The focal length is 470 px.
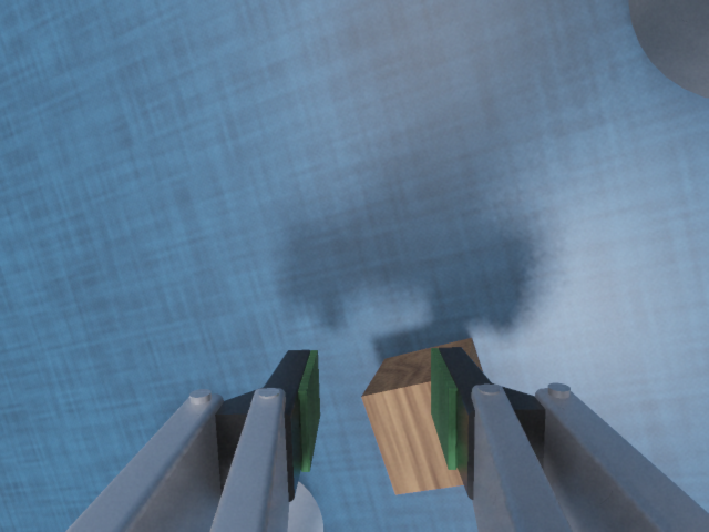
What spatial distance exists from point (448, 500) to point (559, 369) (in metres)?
0.070

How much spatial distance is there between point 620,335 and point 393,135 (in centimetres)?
10.4

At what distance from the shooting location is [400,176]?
172 mm

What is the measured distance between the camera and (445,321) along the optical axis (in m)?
0.176

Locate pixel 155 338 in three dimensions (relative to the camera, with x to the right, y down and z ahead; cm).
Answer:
(-9.0, 3.3, 21.5)

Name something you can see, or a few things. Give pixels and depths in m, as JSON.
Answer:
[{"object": "cube", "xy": [410, 421], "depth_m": 0.149}]

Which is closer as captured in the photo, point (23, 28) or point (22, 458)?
point (23, 28)

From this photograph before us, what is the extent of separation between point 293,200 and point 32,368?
0.552 feet

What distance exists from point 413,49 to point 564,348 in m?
0.117

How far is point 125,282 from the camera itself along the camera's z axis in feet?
0.703

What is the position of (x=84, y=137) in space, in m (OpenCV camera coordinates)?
(-0.118, -0.056, 0.208)

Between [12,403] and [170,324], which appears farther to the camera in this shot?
[12,403]

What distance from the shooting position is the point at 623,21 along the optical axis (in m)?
0.145

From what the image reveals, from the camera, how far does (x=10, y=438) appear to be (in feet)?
0.830

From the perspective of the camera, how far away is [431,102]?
165 mm

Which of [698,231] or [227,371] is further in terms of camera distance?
[227,371]

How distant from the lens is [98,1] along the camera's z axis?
0.195m

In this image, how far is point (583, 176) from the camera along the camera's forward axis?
0.509 feet
